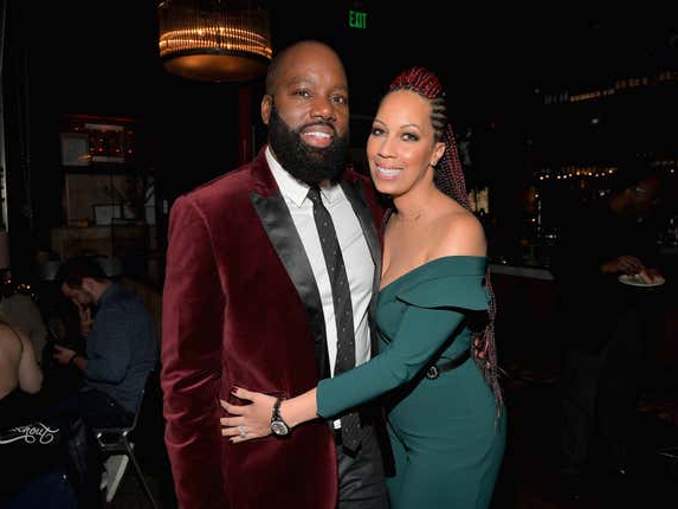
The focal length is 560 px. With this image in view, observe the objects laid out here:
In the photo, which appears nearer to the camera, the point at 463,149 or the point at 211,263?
the point at 211,263

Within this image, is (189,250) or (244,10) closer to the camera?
(189,250)

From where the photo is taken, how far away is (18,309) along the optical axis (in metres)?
3.77

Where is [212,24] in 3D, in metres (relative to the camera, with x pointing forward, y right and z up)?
(3.49, -0.78, 1.43)

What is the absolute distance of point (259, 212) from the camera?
54.3 inches

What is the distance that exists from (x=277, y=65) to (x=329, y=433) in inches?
38.9

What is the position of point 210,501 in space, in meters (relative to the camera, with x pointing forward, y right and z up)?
(1.37, -0.31, -0.60)

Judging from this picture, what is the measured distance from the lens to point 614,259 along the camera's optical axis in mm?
3084

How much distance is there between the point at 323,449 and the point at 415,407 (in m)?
0.30

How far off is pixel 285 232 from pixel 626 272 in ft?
8.03

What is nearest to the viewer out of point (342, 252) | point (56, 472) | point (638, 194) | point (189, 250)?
point (189, 250)

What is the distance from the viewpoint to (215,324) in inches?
52.1

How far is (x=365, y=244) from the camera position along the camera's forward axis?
160 cm

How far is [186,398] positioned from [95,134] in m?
9.69

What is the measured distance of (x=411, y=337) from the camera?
1401 mm

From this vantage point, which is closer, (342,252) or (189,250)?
(189,250)

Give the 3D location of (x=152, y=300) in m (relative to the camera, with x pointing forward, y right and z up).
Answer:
(5.33, -1.76, -0.43)

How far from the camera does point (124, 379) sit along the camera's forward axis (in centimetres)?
325

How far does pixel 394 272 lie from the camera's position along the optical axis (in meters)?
1.59

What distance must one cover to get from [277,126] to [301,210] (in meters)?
0.23

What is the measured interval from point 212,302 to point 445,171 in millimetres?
833

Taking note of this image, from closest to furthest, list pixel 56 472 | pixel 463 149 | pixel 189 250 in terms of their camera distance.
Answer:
pixel 189 250
pixel 56 472
pixel 463 149

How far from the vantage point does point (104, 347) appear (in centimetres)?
318
